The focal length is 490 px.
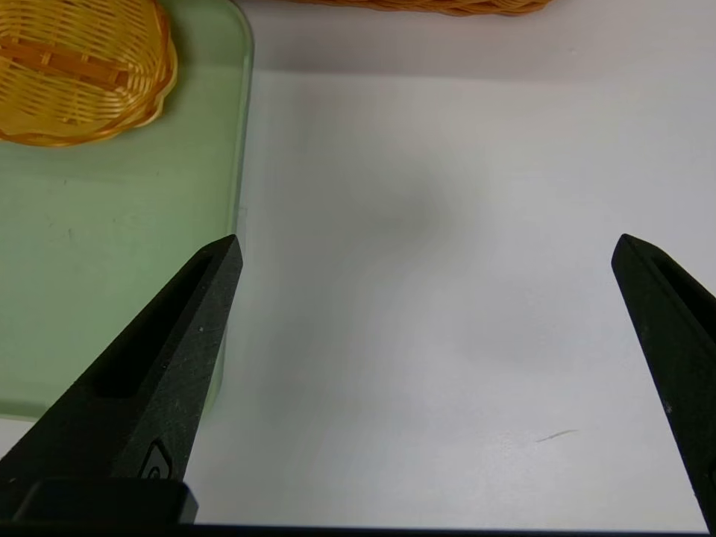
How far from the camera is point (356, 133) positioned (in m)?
0.297

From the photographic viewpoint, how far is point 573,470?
0.268 metres

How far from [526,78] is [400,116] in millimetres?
80

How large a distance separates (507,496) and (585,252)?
148 mm

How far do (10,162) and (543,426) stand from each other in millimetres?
368

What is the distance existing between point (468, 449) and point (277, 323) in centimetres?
13.4

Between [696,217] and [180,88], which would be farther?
[180,88]

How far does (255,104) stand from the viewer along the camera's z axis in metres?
0.305

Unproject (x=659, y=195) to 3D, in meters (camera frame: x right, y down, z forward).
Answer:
(0.177, -0.043, 0.273)

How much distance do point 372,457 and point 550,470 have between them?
102 millimetres

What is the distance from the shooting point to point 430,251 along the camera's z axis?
0.939ft

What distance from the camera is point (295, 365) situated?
291mm

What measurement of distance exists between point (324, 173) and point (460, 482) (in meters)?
0.200

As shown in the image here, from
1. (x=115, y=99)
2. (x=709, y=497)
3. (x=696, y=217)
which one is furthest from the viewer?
(x=115, y=99)

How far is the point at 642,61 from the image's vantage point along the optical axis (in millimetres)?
280

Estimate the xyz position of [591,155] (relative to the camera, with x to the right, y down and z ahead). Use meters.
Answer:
(0.138, -0.067, 0.279)

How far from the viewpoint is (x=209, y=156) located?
1.000 ft

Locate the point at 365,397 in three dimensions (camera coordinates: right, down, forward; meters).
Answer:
(0.005, 0.076, 0.285)

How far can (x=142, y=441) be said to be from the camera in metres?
0.071

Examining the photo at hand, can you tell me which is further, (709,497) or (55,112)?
(55,112)

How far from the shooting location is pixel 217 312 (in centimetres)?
10.4

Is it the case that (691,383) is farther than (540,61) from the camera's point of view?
No

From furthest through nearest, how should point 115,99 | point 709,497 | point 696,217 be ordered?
point 115,99 > point 696,217 > point 709,497
